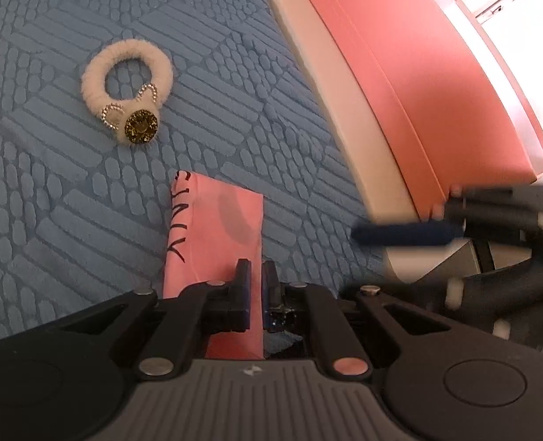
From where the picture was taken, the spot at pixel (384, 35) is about 27.1 cm away.
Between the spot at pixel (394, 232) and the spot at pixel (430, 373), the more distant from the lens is the spot at pixel (394, 232).
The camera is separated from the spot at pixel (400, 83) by 27.4 cm.
